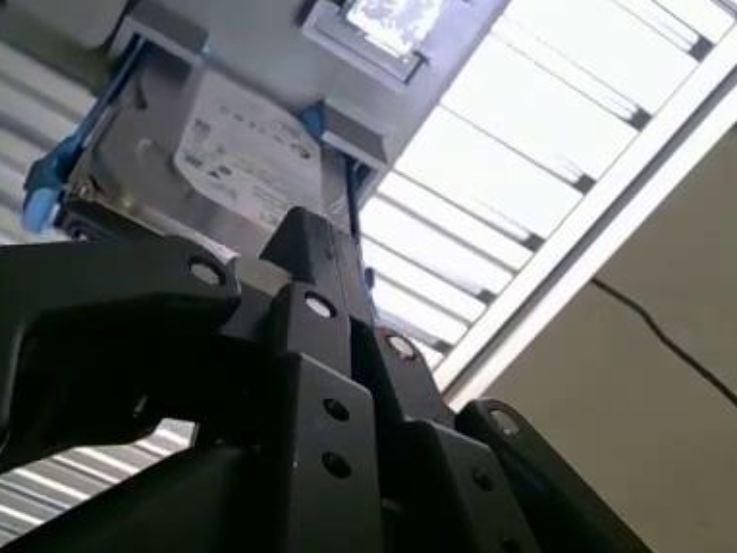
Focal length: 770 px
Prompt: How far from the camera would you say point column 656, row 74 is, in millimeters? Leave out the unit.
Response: 370

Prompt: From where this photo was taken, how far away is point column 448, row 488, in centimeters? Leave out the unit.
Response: 8.9

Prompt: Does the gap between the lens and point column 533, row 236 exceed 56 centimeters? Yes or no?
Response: no

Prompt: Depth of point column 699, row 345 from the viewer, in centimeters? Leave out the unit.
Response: 151.6

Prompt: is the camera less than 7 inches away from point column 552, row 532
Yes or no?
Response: yes

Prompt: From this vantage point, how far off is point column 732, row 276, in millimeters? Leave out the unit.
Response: 1431

